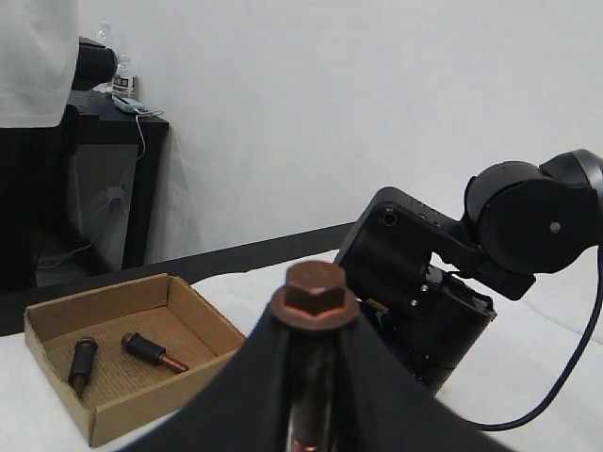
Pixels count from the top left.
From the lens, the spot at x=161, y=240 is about 1.45 metres away.
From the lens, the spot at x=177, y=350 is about 0.49 metres away.
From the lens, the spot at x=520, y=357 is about 0.62 metres away.
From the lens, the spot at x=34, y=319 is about 0.45 metres away.
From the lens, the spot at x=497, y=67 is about 0.67 metres away.
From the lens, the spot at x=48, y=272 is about 1.67 metres away.
